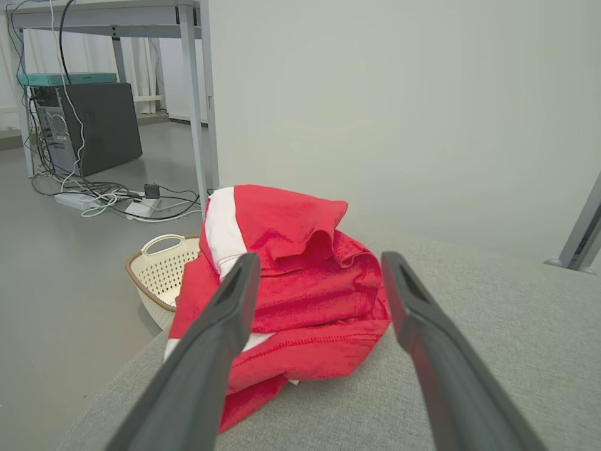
Input: How much distance separates the camera from the point at (x=345, y=275)?
[A] 2.4cm
[B] 24.9cm
[C] 5.2cm
[D] 11.4cm
Output: B
Input: Quick sanity check: the point at (x=545, y=212) more than 50cm out from the camera?
[A] No
[B] Yes
Output: B
Input: Out of the point at (x=62, y=359) and the point at (x=528, y=85), which one is the farther away?
[A] the point at (x=528, y=85)
[B] the point at (x=62, y=359)
Output: B
Input: I'd like the distance from the camera to the point at (x=394, y=151).
[A] 37.2cm
[B] 75.9cm
[C] 18.2cm
[D] 8.9cm
Output: B
Input: Find the real distance, not the image one, between the point at (x=345, y=275) and the point at (x=545, y=212).
[A] 67.7cm
[B] 26.4cm
[C] 42.3cm
Output: A
